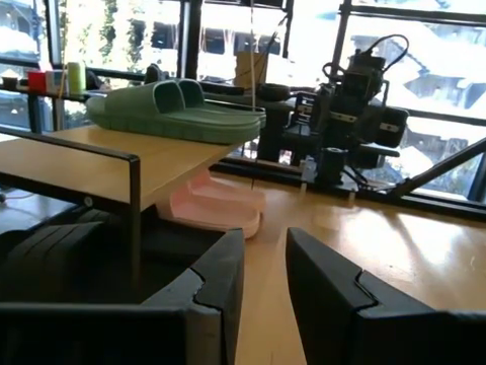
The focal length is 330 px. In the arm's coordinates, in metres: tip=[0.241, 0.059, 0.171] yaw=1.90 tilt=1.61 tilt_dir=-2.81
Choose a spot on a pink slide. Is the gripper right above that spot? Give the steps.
Pink slide: pixel (200, 212)
Going straight down, the gripper lands: below the picture
Gap right in the picture ≈ -0.050 m
Gap up in the picture ≈ 0.387 m
Picture right, in the arm's axes = (cos(yaw), sin(yaw)) = (cos(1.90), sin(1.90)) = (-0.323, 0.946)
Picture up, in the arm's axes = (-sin(yaw), cos(yaw)) = (-0.946, -0.323)
Move = gap right × picture right + gap up × picture up = -0.050 × (-0.323, 0.946) + 0.387 × (-0.946, -0.323) = (-0.350, -0.172) m
New position = tip + move = (0.241, 0.059) + (-0.350, -0.172) = (-0.109, -0.113) m
Distance to move = √((-0.350)² + (-0.172)²) = 0.390 m
Lined up (within 0.02 m)? 0.390 ≥ 0.02, so no
